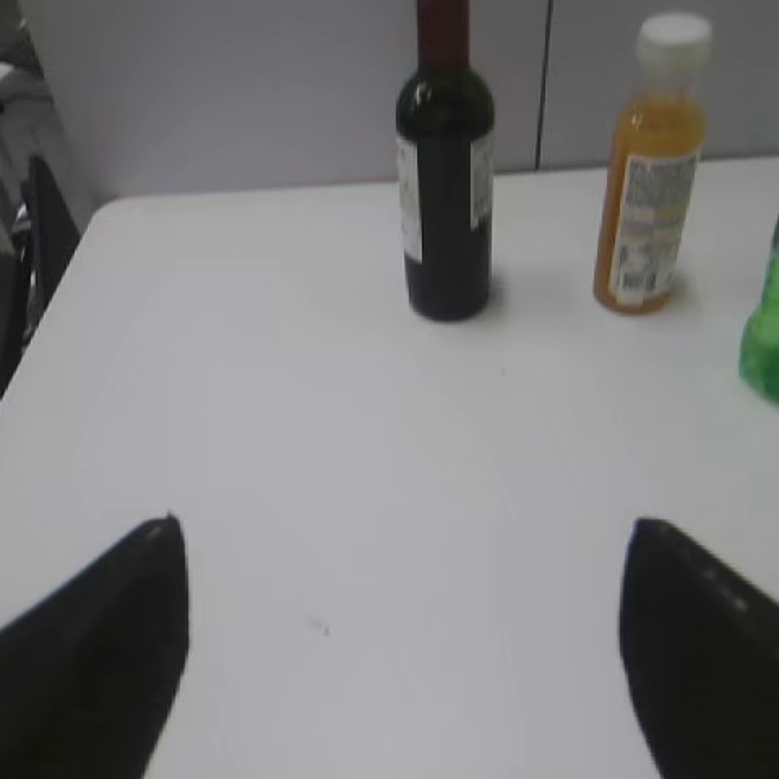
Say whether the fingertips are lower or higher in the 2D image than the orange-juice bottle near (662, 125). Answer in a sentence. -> The fingertips are lower in the 2D image.
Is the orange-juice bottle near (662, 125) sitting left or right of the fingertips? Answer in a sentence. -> For alignment with the orange-juice bottle near (662, 125), the direction of travel is right.
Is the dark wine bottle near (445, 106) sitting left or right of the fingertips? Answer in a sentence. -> For alignment with the dark wine bottle near (445, 106), the direction of travel is right.
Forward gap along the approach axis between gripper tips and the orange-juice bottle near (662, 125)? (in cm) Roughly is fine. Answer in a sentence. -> The gripper's remaining advance to be level with the orange-juice bottle near (662, 125) is 36 cm.
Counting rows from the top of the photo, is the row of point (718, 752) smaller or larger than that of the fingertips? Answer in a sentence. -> The row number is larger for point (718, 752).
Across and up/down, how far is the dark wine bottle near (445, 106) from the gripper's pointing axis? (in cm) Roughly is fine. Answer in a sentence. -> In gripper coordinates, pointing the fingers straight at the dark wine bottle near (445, 106) calls for a shift of 3 cm right and 5 cm up.
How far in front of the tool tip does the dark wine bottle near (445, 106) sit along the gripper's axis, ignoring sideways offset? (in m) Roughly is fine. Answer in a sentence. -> The dark wine bottle near (445, 106) lies ahead of the gripper tips, along the gripper axis, by 0.37 m.
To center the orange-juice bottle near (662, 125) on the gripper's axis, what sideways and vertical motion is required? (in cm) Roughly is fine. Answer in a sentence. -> To center the orange-juice bottle near (662, 125) on the tool axis, the gripper moves 15 cm right and 4 cm up.
